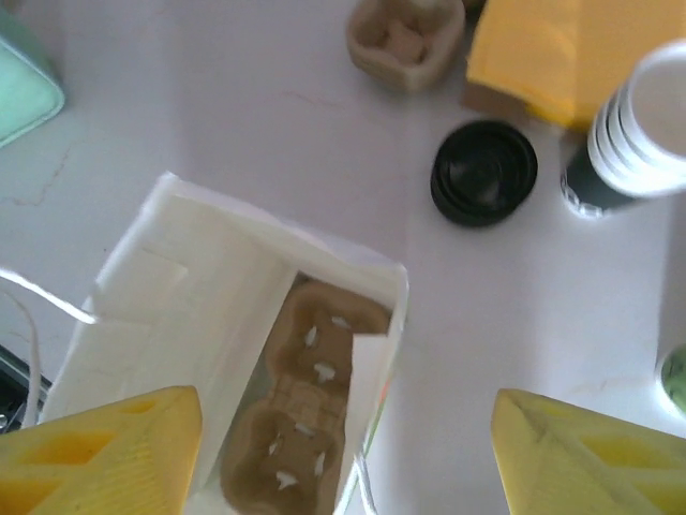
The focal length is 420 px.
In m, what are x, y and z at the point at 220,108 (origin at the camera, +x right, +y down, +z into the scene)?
(-0.142, -0.175, 0.494)

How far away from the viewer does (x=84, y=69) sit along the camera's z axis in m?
0.531

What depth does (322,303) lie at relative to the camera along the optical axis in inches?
15.85

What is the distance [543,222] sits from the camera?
419 mm

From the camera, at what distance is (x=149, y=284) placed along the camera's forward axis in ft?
0.682

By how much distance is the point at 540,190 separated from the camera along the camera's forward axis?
1.398 ft

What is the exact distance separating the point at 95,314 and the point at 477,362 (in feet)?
1.083

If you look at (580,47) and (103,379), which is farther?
(580,47)

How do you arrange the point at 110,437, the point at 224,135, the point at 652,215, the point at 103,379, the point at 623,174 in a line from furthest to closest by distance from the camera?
1. the point at 224,135
2. the point at 652,215
3. the point at 623,174
4. the point at 103,379
5. the point at 110,437

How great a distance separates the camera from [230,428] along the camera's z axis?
38.3cm

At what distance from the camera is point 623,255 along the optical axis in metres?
0.403

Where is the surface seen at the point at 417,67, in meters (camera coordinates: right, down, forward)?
(0.073, -0.180, 0.398)

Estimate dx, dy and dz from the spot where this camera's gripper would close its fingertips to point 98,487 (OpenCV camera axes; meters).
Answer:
(-0.035, -0.002, -0.036)

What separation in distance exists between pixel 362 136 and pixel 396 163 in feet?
0.160

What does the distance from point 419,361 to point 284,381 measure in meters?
0.130

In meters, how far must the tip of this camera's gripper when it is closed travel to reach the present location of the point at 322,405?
0.291

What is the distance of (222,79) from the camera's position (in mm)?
502

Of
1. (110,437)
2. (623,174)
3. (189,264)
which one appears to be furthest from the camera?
(623,174)

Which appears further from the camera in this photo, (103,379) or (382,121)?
(382,121)

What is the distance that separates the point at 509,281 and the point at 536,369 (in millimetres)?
85

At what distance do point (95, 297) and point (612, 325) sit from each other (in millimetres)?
420

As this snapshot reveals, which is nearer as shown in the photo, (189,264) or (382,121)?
(189,264)

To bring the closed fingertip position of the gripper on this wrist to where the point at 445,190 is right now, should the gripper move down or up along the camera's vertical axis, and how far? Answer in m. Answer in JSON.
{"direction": "up", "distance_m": 0.094}

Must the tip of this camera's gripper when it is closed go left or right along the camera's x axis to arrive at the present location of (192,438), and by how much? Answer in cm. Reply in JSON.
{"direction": "left", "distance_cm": 3.4}

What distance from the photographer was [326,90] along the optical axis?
481 millimetres

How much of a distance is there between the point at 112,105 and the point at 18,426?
1.237 ft

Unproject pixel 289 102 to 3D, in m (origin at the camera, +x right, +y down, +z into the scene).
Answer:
(-0.059, -0.178, 0.484)
